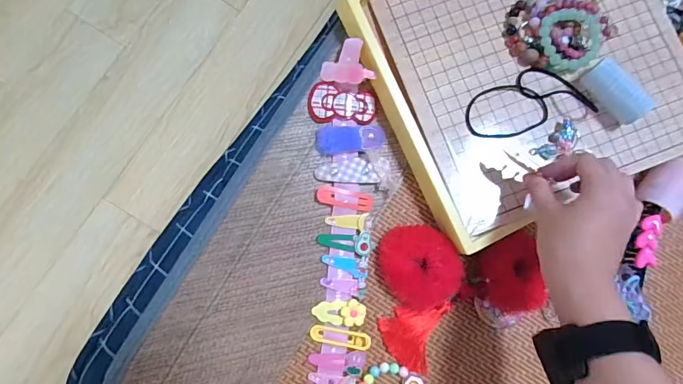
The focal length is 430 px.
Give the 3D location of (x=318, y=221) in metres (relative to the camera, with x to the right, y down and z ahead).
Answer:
(-0.023, 0.029, 0.414)

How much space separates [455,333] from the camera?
0.426 m

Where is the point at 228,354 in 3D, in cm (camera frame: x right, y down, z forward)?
(-10.5, 15.1, 39.6)

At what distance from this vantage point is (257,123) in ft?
1.421

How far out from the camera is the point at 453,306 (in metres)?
0.425

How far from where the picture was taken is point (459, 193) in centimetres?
40.5

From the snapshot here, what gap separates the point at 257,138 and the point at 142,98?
1.902ft

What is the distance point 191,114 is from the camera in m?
0.890

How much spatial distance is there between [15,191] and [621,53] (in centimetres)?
102.0

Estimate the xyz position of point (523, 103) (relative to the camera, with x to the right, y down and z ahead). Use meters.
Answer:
(0.179, -0.087, 0.420)

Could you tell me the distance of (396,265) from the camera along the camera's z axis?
1.336 ft

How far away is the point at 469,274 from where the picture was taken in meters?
0.420

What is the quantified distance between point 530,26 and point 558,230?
0.218 meters

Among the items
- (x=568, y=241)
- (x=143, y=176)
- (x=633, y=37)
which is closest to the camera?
(x=568, y=241)

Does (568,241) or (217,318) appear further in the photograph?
(217,318)

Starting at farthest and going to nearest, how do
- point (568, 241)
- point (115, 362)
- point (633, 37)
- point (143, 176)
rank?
point (143, 176)
point (633, 37)
point (115, 362)
point (568, 241)

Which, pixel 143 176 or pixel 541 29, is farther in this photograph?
pixel 143 176

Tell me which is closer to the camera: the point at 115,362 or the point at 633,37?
the point at 115,362

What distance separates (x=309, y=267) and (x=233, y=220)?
0.085 meters

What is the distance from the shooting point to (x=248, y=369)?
1.323 ft

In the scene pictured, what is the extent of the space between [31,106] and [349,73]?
2.552 ft

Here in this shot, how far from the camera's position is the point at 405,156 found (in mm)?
434

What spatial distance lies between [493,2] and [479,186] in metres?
0.191
